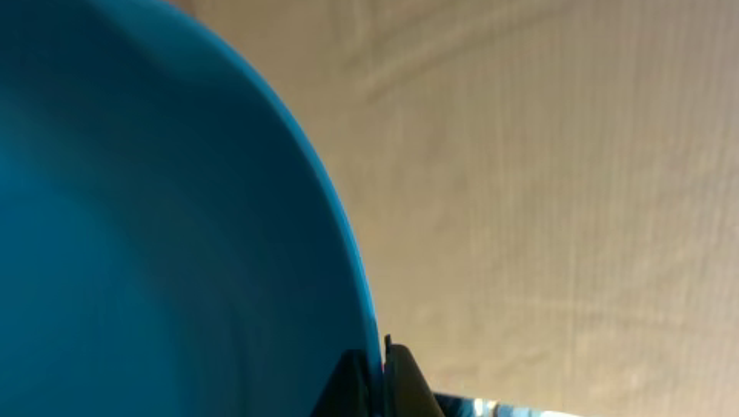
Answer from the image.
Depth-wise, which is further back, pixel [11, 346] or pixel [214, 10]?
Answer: pixel [214, 10]
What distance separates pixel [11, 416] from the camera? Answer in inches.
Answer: 5.9
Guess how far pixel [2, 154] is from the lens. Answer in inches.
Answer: 5.7
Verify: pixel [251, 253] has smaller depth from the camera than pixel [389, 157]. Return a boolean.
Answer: True
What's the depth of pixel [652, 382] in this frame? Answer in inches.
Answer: 16.1
